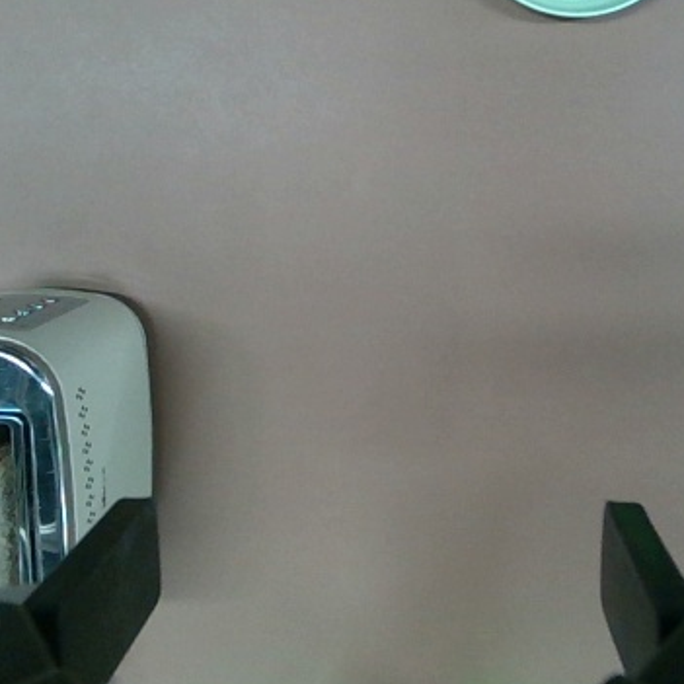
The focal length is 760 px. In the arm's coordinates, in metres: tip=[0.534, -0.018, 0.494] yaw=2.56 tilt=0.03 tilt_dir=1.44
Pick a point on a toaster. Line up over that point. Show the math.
Toaster: at (28, 379)
Going straight down, the gripper lands at: (408, 268)
Offset right in the image ≈ -0.249 m
Offset up in the image ≈ -0.049 m
Image right, in the arm's axes = (cos(yaw), sin(yaw)) = (cos(2.56), sin(2.56)) = (-0.836, 0.549)
Image up, in the arm's axes = (-sin(yaw), cos(yaw)) = (-0.549, -0.836)
Move = offset right × image right + offset up × image up = -0.249 × (-0.836, 0.549) + (-0.049) × (-0.549, -0.836) = (0.235, -0.096) m
New position = tip + move = (0.534, -0.018) + (0.235, -0.096) = (0.769, -0.114) m
Length of the move = √(0.235² + (-0.096)²) = 0.254 m
Lined up before moving (within 0.02 m)? 0.254 ≥ 0.02, so no
